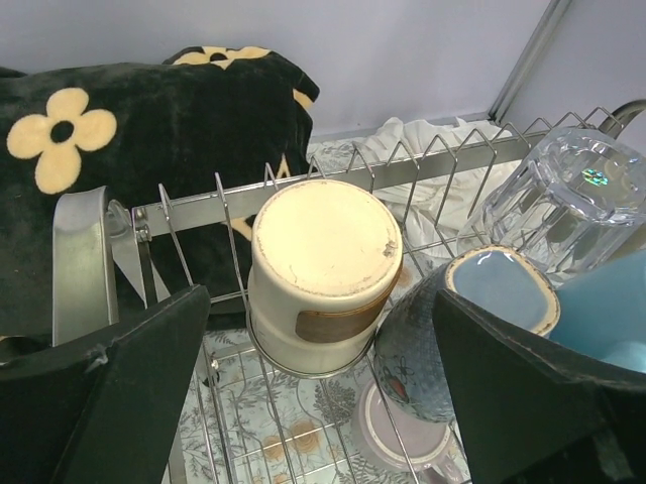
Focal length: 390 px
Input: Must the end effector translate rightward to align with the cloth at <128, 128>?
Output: Nope.
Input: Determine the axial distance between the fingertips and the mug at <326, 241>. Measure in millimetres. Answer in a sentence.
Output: Moving straight along its axis, the tool tip reaches the level of the mug at <326, 241> after 24 millimetres.
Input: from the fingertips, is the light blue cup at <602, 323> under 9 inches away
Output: Yep.
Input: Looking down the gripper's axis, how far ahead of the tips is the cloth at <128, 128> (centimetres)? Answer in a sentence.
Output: Projected onto the approach axis, the distance from the fingertips to the cloth at <128, 128> comes to 28 centimetres.
